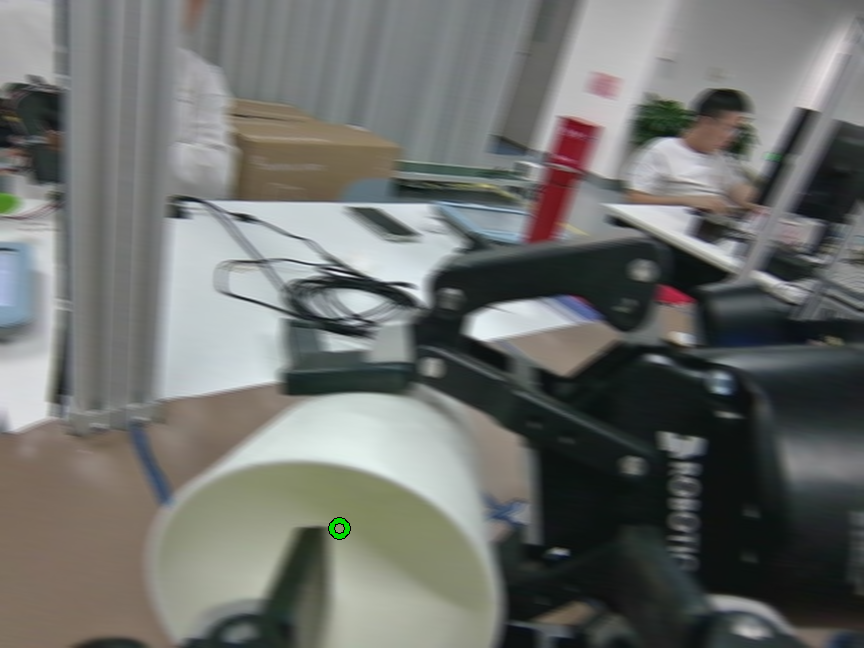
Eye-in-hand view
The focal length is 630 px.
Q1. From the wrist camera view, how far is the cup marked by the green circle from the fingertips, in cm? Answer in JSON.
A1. {"result_cm": 4}

